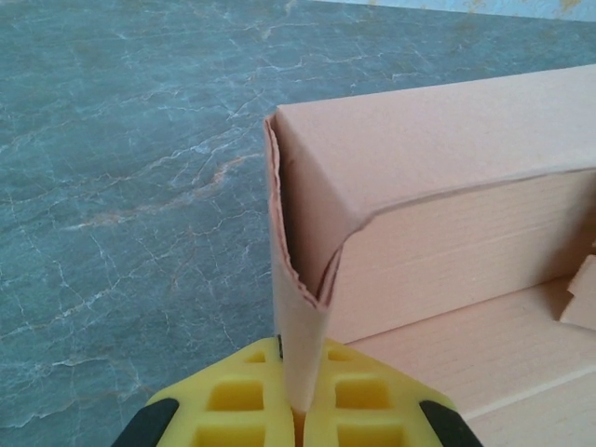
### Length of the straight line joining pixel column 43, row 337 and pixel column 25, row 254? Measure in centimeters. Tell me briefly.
Around 5cm.

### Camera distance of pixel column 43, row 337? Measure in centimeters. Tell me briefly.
Roughly 18cm from the viewpoint.

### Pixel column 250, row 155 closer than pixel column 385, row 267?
no

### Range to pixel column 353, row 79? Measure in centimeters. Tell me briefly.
35cm, roughly.

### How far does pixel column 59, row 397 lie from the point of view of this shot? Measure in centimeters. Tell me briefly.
About 16cm.

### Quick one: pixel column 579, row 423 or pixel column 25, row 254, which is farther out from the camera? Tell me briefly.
Pixel column 25, row 254 is more distant.

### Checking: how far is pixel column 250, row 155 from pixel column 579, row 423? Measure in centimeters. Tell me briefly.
About 23cm apart.

